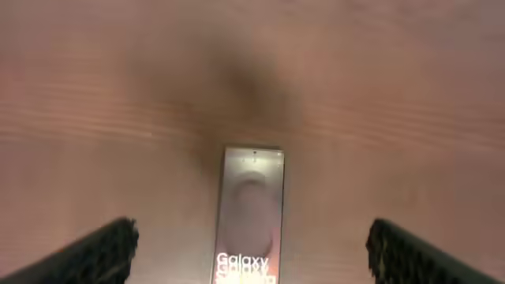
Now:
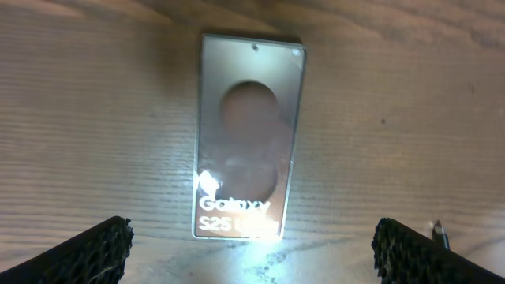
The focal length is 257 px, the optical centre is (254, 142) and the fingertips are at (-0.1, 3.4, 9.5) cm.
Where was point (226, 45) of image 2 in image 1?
[238, 151]
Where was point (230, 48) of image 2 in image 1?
[241, 153]
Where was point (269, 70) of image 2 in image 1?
[263, 166]
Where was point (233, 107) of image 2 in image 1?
[241, 195]
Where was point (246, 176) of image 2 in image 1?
[250, 239]
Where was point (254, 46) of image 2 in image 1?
[254, 151]
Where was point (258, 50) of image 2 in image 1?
[256, 153]
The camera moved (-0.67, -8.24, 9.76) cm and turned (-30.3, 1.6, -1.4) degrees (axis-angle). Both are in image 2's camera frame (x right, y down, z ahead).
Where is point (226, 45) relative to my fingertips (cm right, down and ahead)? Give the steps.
In image 1: (238, 151)
Lens distortion: small
Corrected for the turn = (238, 151) rotated by (30.3, -1.6, 1.4) degrees = (230, 3)
Shift in y = 3 − 45 = -42 px
Pixels from centre = 3 − 142 = -139 px
Depth = (focal length × move down − pixels from centre × move ahead) / shift = (257 × (-8.24) − (-139) × 9.76) / (-42) = (-2117.68 − (-1356.64)) / (-42) = -761.04 / (-42) = 18.1 cm
Right of the camera = (x − centre x) × depth / focal length = (226 − 254) × 18.1 / 257 = -2.0 cm
Down from the camera = (y − centre y) × depth / focal length = (45 − 142) × 18.1 / 257 = -6.8 cm
From the fingertips = (right, down, depth) − fingertips = (-2.0, -6.8, 18.1) − (-0.1, 3.4, 9.5) = (-1.9, -10.2, 8.6) cm
Would closing now pinch that exact spot? no
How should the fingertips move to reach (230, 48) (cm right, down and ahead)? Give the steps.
In image 1: (241, 153)
Lens distortion: small
Corrected for the turn = (241, 153) rotated by (30.3, -1.6, 1.4) degrees = (233, 6)
Shift in y = 6 − 48 = -42 px
Pixels from centre = 6 − 142 = -136 px
Depth = (focal length × move down − pixels from centre × move ahead) / shift = (257 × (-8.24) − (-136) × 9.76) / (-42) = (-2117.68 − (-1327.36)) / (-42) = -790.32 / (-42) = 18.8 cm
Right of the camera = (x − centre x) × depth / focal length = (230 − 254) × 18.8 / 257 = -1.8 cm
Down from the camera = (y − centre y) × depth / focal length = (48 − 142) × 18.8 / 257 = -6.9 cm
From the fingertips = (right, down, depth) − fingertips = (-1.8, -6.9, 18.8) − (-0.1, 3.4, 9.5) = (-1.7, -10.3, 9.3) cm
Would closing now pinch that exact spot? no
